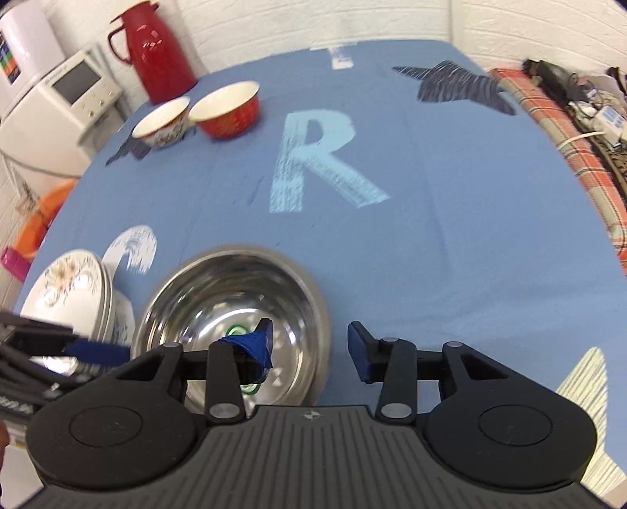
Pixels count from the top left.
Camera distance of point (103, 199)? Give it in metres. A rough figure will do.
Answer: 0.40 metres
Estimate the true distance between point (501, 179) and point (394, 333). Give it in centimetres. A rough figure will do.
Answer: 20 centimetres
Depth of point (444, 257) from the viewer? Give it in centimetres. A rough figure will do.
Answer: 22 centimetres
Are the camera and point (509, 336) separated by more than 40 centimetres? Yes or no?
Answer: No
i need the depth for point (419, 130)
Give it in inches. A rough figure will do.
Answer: 13 inches
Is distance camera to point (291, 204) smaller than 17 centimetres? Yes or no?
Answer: No
